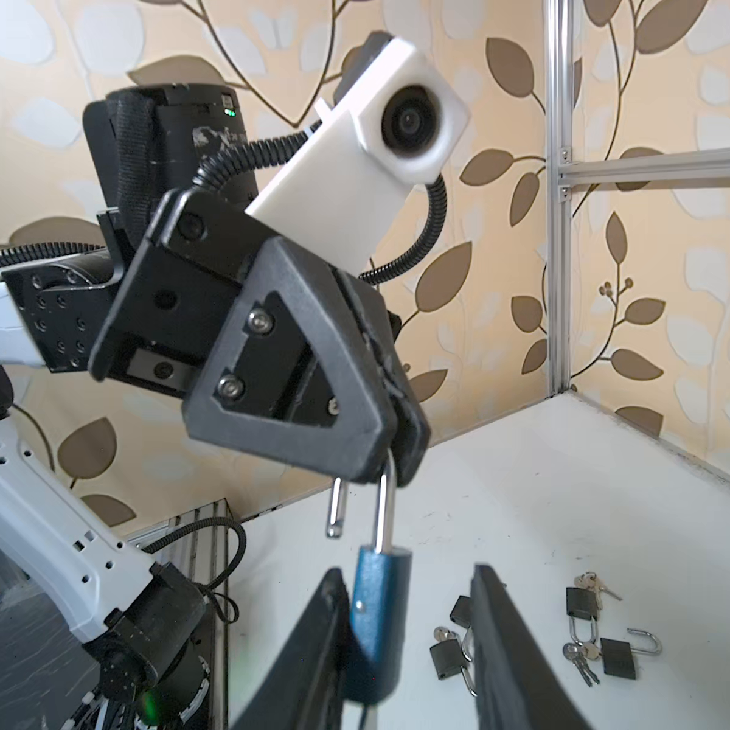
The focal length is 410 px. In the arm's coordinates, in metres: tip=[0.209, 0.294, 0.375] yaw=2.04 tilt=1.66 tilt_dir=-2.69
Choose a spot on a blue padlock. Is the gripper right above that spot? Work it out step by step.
Blue padlock: pixel (376, 612)
Going straight down, the gripper lands at: (405, 588)
Offset right in the picture ≈ -0.004 m
Offset up in the picture ≈ -0.012 m
Picture right, in the arm's axes = (cos(yaw), sin(yaw)) = (cos(2.04), sin(2.04)) = (-0.452, 0.892)
Picture up, in the arm's axes = (-sin(yaw), cos(yaw)) = (-0.892, -0.452)
Move = offset right × picture right + offset up × picture up = -0.004 × (-0.452, 0.892) + (-0.012) × (-0.892, -0.452) = (0.013, 0.002) m
New position = tip + move = (0.209, 0.294) + (0.013, 0.002) = (0.222, 0.296) m
Distance to move = √(0.013² + 0.002²) = 0.013 m
Lined up (within 0.02 m)? 0.013 < 0.02, so yes
